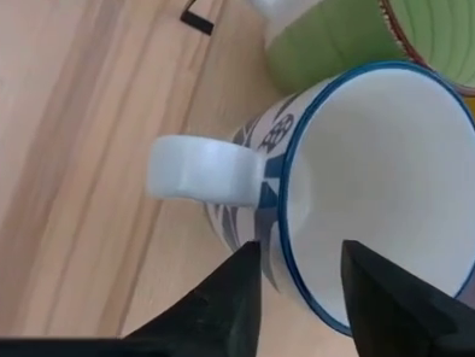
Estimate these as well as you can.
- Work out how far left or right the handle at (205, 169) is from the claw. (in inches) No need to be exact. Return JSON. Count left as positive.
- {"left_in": 1}
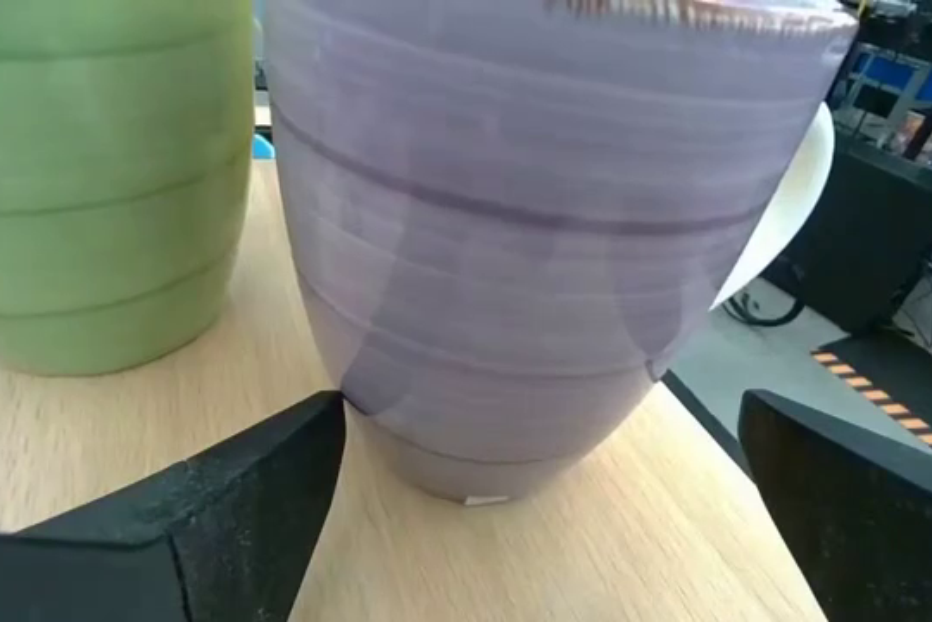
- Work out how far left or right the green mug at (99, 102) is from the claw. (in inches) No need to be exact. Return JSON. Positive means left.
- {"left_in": 3}
